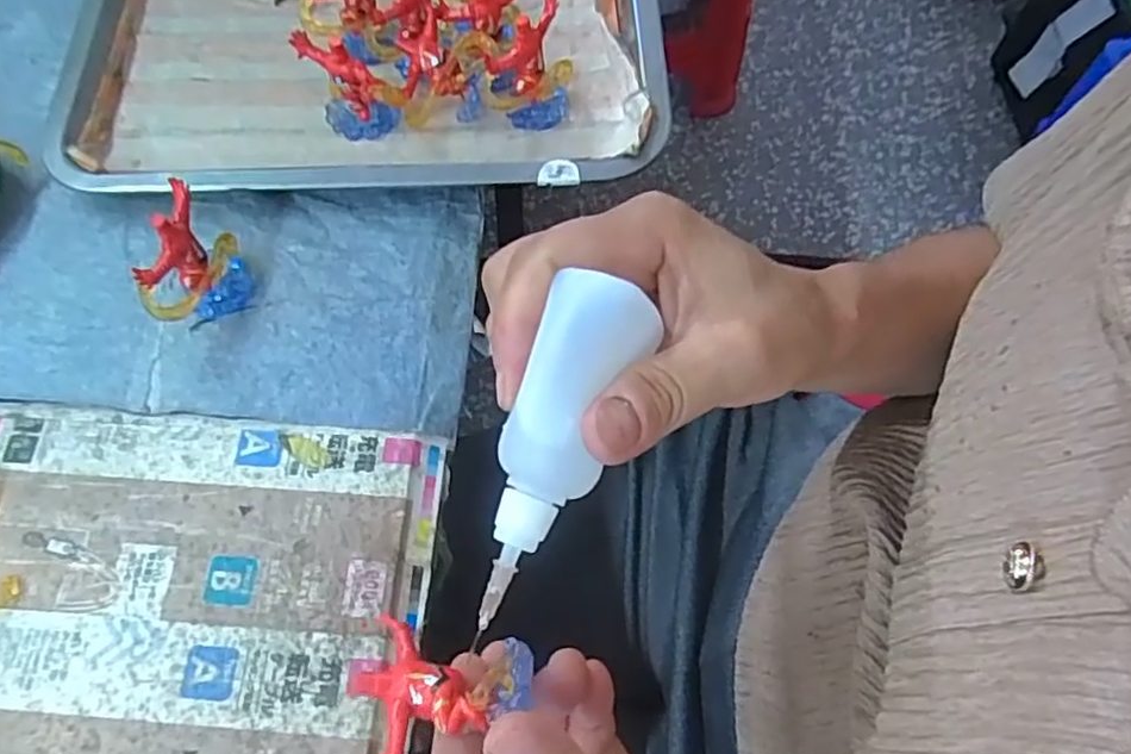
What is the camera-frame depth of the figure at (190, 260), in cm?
33.6
